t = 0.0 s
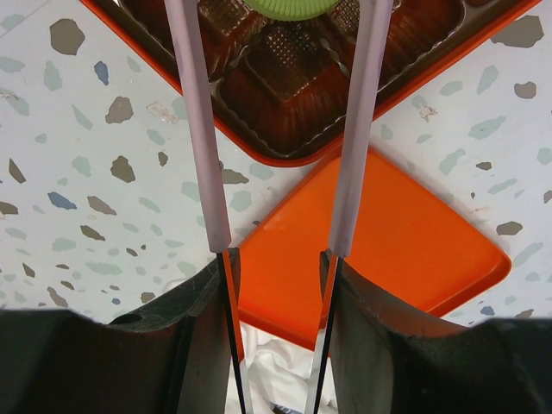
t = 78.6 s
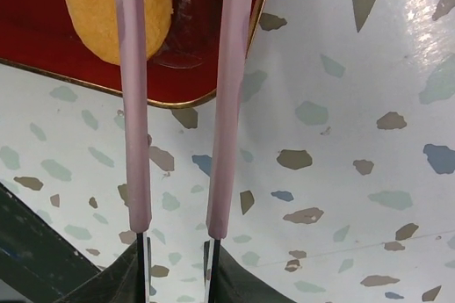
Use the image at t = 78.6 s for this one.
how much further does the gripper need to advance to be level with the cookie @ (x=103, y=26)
Looking down the gripper's axis, the fingertips are behind the cookie @ (x=103, y=26) by 2.1 inches.
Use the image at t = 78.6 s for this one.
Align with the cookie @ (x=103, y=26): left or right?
Aligning the TCP with the cookie @ (x=103, y=26) requires a shift to the left.
